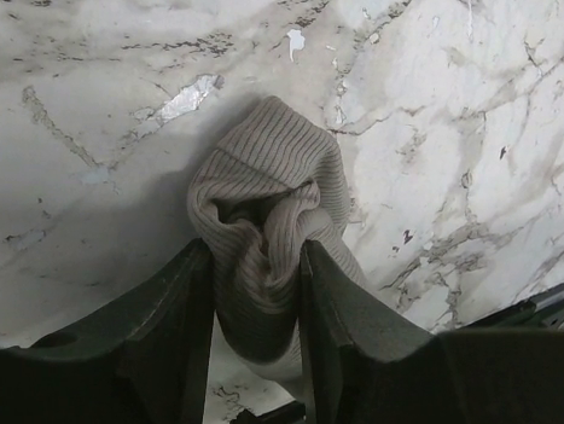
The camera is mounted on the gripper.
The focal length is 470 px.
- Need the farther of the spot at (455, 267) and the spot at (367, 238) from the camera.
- The spot at (455, 267)
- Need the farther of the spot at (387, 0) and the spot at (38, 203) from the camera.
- The spot at (387, 0)
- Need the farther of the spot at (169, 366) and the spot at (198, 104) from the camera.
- The spot at (198, 104)
